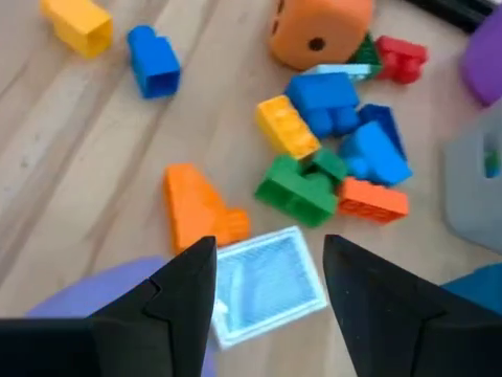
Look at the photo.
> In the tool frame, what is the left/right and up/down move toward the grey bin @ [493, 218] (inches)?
right by 8.7 inches and down by 2.9 inches
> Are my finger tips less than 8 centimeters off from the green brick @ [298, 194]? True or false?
false
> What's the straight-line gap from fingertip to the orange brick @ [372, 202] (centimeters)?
21.1 centimeters
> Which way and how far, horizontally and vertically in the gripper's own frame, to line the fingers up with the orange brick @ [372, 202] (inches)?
right by 4.2 inches and down by 2.2 inches
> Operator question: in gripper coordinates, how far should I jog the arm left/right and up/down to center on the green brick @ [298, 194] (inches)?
right by 1.5 inches and down by 1.7 inches
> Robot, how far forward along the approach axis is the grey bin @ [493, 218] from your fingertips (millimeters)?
178 millimeters
